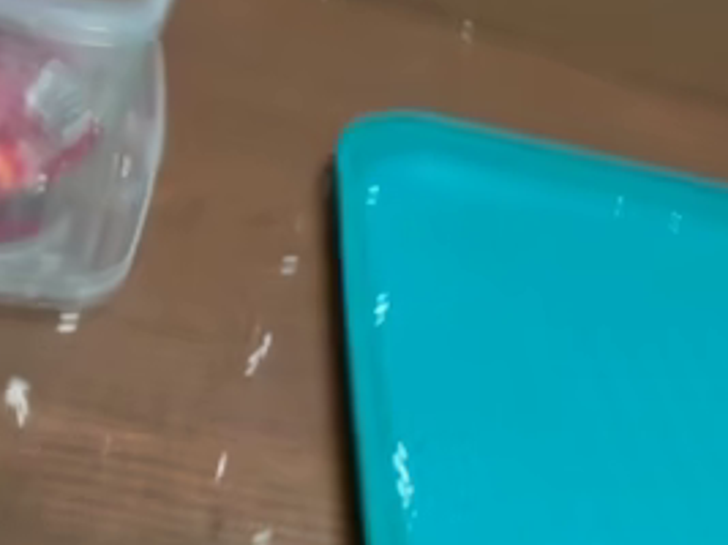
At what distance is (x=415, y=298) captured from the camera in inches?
13.46

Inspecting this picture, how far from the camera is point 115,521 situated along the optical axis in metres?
0.235

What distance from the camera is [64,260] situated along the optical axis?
30.0 cm

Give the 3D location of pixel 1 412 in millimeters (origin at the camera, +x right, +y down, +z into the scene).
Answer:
(-102, 40, 251)

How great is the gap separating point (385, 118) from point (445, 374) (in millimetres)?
147

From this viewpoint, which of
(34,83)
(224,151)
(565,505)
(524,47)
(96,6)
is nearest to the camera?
(96,6)

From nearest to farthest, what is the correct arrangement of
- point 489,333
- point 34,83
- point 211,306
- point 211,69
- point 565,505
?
point 34,83 < point 565,505 < point 211,306 < point 489,333 < point 211,69

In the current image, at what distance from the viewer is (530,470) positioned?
0.948 ft

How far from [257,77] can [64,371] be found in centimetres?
22.0

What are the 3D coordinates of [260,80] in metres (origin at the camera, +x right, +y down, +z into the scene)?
(-0.051, -0.094, 0.444)

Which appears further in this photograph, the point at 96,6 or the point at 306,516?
the point at 306,516

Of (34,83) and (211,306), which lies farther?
(211,306)

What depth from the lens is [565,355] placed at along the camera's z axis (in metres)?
0.341

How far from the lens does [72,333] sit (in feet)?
0.924

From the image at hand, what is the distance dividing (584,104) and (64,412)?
38.7 cm

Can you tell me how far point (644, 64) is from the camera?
0.599m

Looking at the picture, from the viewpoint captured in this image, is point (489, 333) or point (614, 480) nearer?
point (614, 480)

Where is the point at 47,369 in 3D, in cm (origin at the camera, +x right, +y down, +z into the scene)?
(-9.5, 2.9, 26.8)

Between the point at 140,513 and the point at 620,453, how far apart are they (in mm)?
166

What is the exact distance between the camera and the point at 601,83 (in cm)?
57.3

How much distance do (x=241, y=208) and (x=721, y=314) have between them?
0.719ft

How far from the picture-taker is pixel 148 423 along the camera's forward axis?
0.263 meters

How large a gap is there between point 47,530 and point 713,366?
267 mm
